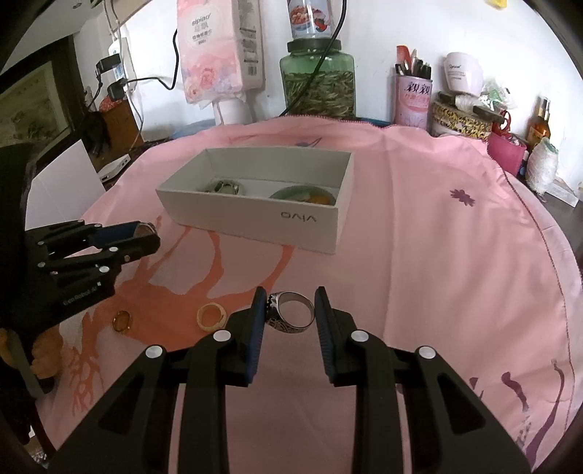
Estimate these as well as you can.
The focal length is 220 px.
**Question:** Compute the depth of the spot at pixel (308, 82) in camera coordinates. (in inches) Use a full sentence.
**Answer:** In camera coordinates, the spot at pixel (308, 82) has a depth of 10.6 inches.

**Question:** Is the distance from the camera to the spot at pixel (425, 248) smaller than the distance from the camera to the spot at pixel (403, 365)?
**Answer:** no

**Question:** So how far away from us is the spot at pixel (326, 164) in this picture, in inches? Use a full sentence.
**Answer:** The estimated depth of the spot at pixel (326, 164) from the camera is 8.7 inches.

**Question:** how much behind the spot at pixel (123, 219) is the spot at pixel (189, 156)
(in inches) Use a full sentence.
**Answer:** Relative to the camera, the spot at pixel (189, 156) is deeper than the spot at pixel (123, 219) by 4.3 inches.

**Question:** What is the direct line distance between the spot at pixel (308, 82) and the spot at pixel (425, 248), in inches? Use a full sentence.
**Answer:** The estimated distance from the spot at pixel (425, 248) to the spot at pixel (308, 82) is 10.7 inches.

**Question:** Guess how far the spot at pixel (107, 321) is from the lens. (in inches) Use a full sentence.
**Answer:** As far as I can tell, the spot at pixel (107, 321) is 5.7 inches from the camera.

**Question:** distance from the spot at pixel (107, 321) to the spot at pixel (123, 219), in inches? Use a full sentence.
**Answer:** The spot at pixel (107, 321) and the spot at pixel (123, 219) sit about 6.6 inches from each other.

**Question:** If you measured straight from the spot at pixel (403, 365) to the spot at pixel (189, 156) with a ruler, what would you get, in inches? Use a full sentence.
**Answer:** As the crow flies, the spot at pixel (403, 365) to the spot at pixel (189, 156) is 16.7 inches.

